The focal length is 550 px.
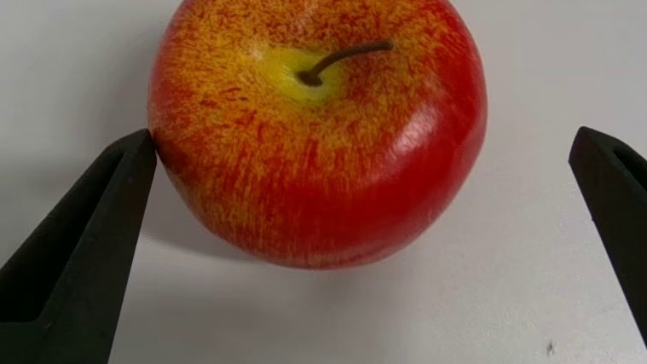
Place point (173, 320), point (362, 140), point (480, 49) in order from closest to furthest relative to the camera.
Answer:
point (362, 140) → point (173, 320) → point (480, 49)

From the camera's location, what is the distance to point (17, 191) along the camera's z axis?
0.179 meters

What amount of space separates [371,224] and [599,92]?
0.122 m

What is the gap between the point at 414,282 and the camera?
0.574ft

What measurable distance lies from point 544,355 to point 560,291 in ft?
0.067

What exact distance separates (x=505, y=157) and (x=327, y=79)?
0.089m

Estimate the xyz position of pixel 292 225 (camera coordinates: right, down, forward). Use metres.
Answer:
(-0.006, 0.009, 0.115)

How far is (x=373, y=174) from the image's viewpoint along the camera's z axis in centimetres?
11.2

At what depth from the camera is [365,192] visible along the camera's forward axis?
0.369 ft

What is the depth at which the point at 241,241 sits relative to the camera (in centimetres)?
12.3

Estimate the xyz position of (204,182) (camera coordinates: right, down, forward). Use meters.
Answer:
(-0.025, 0.000, 0.117)

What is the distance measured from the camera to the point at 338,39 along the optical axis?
123mm

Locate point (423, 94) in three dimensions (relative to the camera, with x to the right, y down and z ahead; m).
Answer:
(0.021, -0.019, 0.115)

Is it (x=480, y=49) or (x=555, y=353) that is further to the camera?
(x=480, y=49)

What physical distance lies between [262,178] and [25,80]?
0.404ft

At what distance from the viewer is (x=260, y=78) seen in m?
0.119

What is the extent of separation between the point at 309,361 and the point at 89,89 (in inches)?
4.58

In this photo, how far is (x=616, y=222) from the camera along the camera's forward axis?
4.12 inches

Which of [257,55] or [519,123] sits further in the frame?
[519,123]

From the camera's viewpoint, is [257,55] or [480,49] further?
[480,49]

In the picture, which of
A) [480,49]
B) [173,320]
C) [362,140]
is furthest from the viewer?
[480,49]

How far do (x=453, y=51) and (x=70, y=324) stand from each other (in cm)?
9.2

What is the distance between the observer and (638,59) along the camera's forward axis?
7.66 inches
